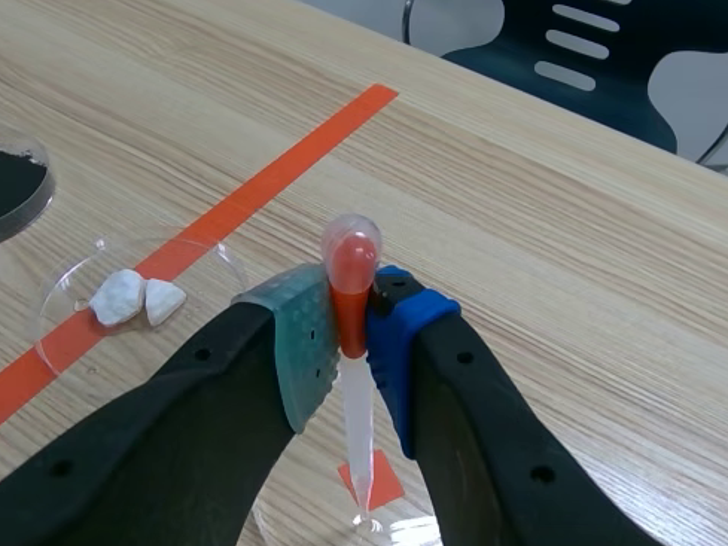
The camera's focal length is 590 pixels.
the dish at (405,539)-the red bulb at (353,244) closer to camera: the red bulb
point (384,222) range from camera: 12.7 inches
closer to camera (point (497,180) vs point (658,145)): point (497,180)
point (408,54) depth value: 17.2 inches
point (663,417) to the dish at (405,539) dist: 5.2 inches
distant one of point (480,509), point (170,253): point (170,253)
